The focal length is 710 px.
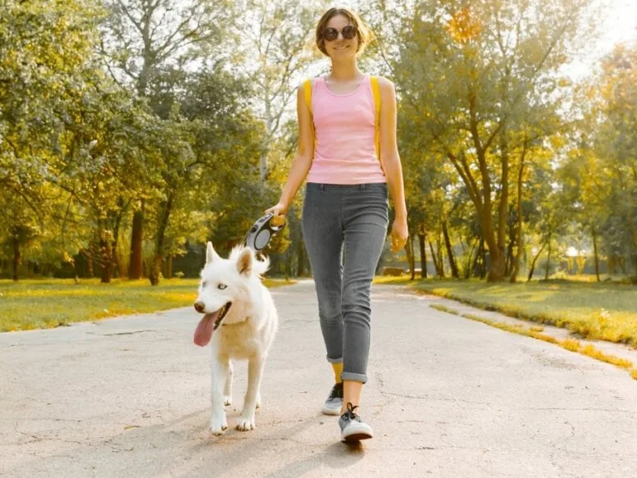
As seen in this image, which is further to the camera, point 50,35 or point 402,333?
point 50,35

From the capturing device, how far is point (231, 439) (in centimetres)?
412

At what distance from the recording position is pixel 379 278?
6709 cm

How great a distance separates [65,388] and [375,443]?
286 centimetres

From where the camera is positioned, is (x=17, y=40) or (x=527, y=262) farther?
(x=527, y=262)

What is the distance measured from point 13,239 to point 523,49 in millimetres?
32696

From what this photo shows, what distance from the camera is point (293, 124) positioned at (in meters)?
39.2

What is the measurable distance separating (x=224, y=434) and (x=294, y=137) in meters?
36.9

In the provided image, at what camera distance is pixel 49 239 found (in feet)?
139

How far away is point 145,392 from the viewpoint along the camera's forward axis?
5496 millimetres

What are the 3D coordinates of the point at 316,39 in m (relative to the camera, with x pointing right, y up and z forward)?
(-0.01, 1.29, 4.57)

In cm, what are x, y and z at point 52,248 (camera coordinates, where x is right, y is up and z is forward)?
(-1863, -69, 4966)

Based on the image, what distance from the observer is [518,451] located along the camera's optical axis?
152 inches

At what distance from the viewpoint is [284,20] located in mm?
37060

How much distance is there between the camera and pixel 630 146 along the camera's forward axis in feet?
107

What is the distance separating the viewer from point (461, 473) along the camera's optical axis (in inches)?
136

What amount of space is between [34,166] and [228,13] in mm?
18772

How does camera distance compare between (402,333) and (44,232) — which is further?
(44,232)

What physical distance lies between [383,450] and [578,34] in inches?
1073

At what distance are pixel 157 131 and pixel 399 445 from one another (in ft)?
59.4

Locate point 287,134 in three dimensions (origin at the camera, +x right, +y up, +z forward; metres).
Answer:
(-1.75, 5.89, 39.83)

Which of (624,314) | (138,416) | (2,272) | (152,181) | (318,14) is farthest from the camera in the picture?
(2,272)

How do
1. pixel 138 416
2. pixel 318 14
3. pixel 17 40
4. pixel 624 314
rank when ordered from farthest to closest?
pixel 318 14 > pixel 17 40 > pixel 624 314 > pixel 138 416
